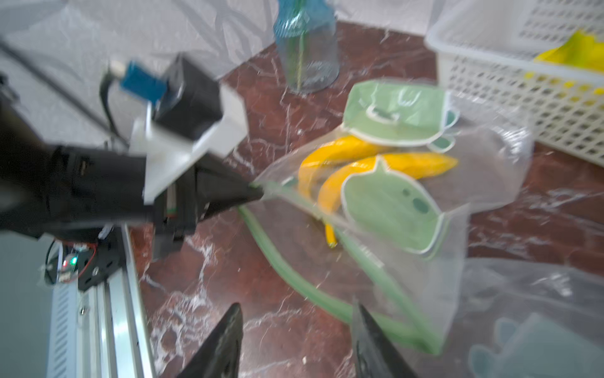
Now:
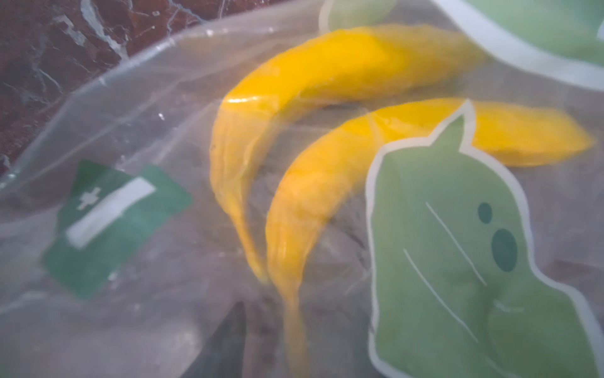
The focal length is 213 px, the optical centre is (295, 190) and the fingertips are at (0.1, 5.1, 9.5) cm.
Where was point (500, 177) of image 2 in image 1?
[406, 179]
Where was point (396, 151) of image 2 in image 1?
[356, 175]
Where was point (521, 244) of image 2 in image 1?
[427, 203]
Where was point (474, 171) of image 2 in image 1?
[395, 178]
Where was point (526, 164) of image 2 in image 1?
[428, 173]
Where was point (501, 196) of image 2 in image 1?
[410, 186]
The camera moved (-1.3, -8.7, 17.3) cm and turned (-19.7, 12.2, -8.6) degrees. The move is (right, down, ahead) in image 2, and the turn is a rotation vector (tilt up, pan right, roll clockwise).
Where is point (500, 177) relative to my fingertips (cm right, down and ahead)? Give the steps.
Match in image 1: (406, 179)
Lens distortion: small
Without the rotation = (406, 179) rotated by (19.7, -12.2, 8.6) degrees = (364, 119)
Parallax in x = 364 − 500 = -136 px
Pixels from centre = 364 − 295 = 69 px
Depth = (focal length × move right − pixels from centre × move ahead) / parallax = (213 × (-1.3) − 69 × 17.3) / (-136) = (-276.9 − 1193.7) / (-136) = -1470.6 / (-136) = 10.8 cm
Right of the camera = (x − centre x) × depth / focal length = (500 − 295) × 10.8 / 213 = 10.4 cm
Down from the camera = (y − centre y) × depth / focal length = (177 − 190) × 10.8 / 213 = -0.7 cm
Offset = (right, down, depth) − fingertips = (10.4, -0.7, 10.8) − (0.1, 5.1, 9.5) = (10.3, -5.8, 1.3) cm
Between the fingers? no
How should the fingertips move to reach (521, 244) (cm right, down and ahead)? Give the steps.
Match in image 1: (427, 203)
Lens distortion: small
Without the rotation = (427, 203) rotated by (19.7, -12.2, 8.6) degrees = (375, 146)
Parallax in x = 375 − 521 = -146 px
Pixels from centre = 375 − 295 = 80 px
Depth = (focal length × move right − pixels from centre × move ahead) / parallax = (213 × (-1.3) − 80 × 17.3) / (-146) = (-276.9 − 1384) / (-146) = -1660.9 / (-146) = 11.4 cm
Right of the camera ≈ 12.2 cm
Down from the camera ≈ 2.7 cm
Offset = (right, down, depth) − fingertips = (12.2, 2.7, 11.4) − (0.1, 5.1, 9.5) = (12.1, -2.4, 1.9) cm
Between the fingers? no
